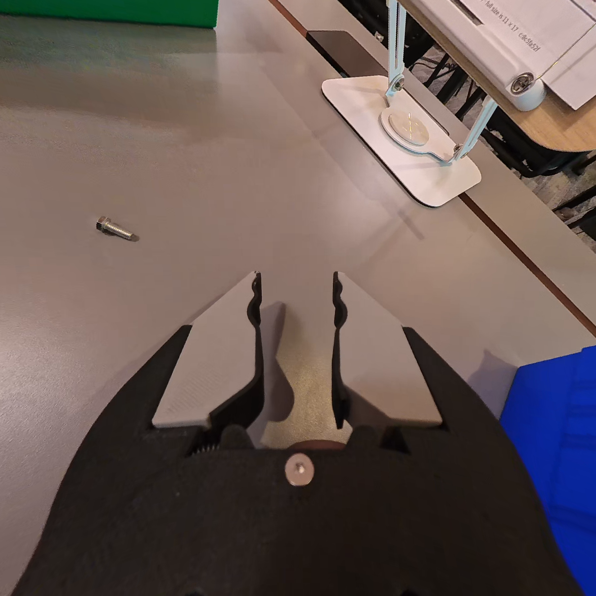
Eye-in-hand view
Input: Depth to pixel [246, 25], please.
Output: 333 mm, roughly.
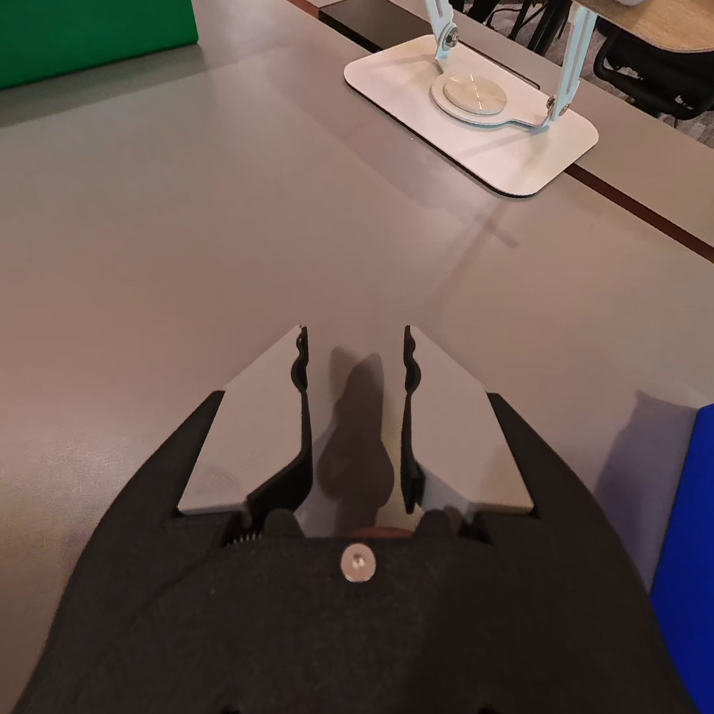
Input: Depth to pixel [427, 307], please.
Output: 197 mm, roughly.
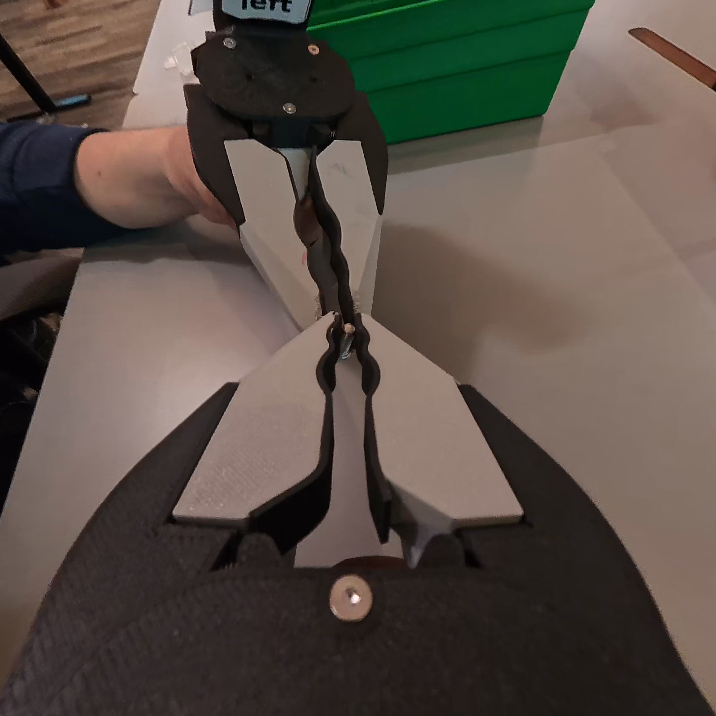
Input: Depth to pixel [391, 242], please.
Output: 280 mm, roughly.
